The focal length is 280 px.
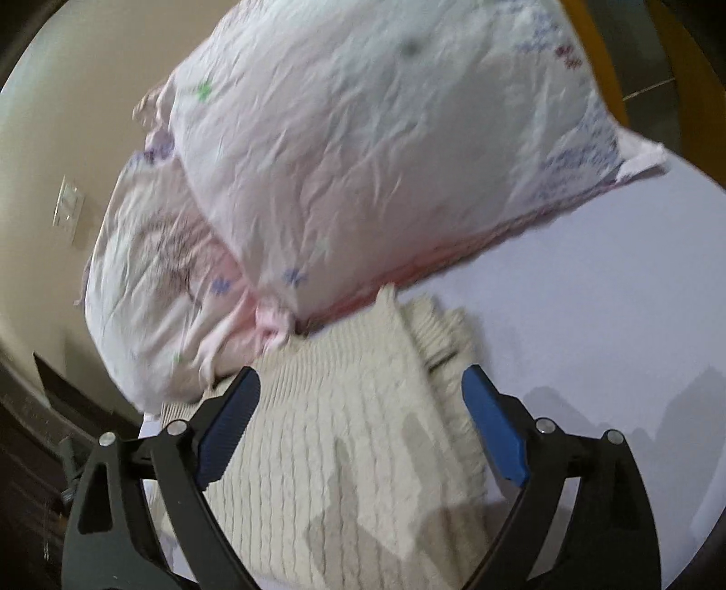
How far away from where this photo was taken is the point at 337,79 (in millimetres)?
141

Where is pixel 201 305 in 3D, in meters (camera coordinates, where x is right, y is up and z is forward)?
(-0.204, -0.006, 0.309)

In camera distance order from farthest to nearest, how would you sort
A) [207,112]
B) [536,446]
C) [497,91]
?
[207,112]
[497,91]
[536,446]

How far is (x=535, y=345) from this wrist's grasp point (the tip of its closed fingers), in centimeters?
11.3

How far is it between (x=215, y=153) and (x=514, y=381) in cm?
29.1

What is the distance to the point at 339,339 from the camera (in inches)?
10.19

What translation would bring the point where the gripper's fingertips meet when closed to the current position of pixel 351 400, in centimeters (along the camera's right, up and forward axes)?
(-1.0, -4.1, 7.6)

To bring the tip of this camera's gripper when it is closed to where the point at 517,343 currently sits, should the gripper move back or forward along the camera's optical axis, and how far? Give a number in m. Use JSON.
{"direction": "forward", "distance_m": 0.032}

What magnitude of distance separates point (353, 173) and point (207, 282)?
9.10 inches

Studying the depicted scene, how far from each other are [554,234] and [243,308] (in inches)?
13.35

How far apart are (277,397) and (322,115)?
250 millimetres

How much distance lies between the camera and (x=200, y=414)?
0.076m

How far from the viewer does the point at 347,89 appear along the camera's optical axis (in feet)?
0.472

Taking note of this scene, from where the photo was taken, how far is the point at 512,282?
0.623ft

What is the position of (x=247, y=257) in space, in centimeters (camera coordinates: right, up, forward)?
(-11.0, 4.2, 24.7)

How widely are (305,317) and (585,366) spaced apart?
0.258m

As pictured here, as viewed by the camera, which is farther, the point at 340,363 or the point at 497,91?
the point at 340,363

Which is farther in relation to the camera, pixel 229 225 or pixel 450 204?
pixel 229 225

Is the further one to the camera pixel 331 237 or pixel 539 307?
pixel 331 237

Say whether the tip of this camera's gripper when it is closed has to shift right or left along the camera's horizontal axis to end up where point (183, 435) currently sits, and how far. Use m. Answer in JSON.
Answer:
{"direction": "left", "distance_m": 0.055}

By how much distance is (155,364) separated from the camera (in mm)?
341

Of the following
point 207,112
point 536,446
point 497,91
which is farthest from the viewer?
point 207,112

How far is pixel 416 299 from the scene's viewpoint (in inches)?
9.36

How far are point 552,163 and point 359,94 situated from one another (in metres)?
0.153

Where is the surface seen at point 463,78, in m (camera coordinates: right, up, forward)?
(0.065, 0.144, 0.129)

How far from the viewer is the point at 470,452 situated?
0.447 feet

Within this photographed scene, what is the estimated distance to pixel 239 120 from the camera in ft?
0.561
